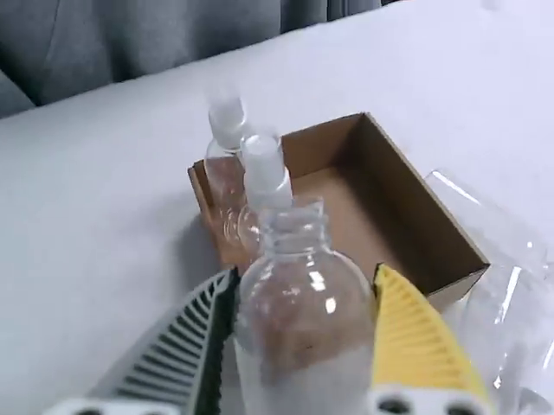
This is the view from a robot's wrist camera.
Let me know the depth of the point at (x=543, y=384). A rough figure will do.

10 inches.

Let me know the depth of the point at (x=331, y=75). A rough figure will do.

17 inches.

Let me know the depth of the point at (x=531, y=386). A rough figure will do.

10 inches.

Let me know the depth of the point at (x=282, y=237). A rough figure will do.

5 inches.

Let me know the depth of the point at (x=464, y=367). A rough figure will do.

3 inches.

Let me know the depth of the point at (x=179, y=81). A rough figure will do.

17 inches.

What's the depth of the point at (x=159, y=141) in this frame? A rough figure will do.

15 inches.

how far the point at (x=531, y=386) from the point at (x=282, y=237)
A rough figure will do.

9 inches.

